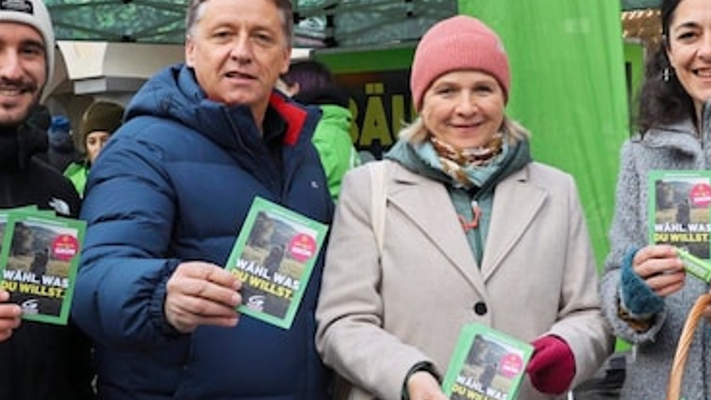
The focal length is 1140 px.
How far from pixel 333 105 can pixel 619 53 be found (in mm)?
1198

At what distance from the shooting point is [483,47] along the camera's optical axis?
2356 mm

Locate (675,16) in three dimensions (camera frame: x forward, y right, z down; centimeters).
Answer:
(226, 64, -37)

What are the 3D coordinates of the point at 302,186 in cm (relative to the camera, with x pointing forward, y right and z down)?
(240, -11, -3)

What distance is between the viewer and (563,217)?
7.80ft

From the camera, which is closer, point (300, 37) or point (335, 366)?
point (335, 366)

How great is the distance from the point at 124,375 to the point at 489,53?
0.98 meters

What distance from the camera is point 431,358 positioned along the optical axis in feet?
7.37

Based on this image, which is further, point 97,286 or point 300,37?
point 300,37

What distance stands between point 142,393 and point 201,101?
22.8 inches

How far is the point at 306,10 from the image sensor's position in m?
7.15

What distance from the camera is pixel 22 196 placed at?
2.20 m

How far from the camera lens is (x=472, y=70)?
235cm

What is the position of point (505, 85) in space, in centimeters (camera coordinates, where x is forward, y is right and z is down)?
(242, 32, -24)

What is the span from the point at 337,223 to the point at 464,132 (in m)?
0.33

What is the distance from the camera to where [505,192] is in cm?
235

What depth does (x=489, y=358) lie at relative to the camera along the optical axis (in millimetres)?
2062

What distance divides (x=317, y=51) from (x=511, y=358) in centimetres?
498

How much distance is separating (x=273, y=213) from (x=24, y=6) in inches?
26.6

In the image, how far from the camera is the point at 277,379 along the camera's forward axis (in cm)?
226

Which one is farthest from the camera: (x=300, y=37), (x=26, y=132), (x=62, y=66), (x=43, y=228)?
(x=62, y=66)

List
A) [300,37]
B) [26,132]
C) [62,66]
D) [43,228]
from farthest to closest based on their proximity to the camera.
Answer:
[62,66], [300,37], [26,132], [43,228]

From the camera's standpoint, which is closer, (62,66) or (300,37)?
(300,37)
